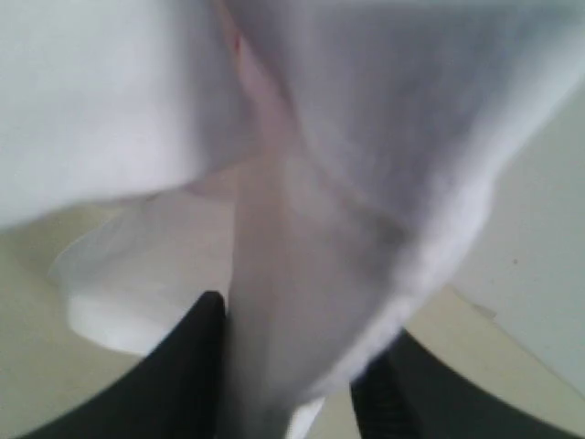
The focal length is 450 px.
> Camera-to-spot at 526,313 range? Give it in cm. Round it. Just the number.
42
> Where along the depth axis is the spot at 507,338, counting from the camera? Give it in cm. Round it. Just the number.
43
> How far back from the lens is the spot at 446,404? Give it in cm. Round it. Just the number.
7
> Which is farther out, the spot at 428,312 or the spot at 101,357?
spot at 428,312
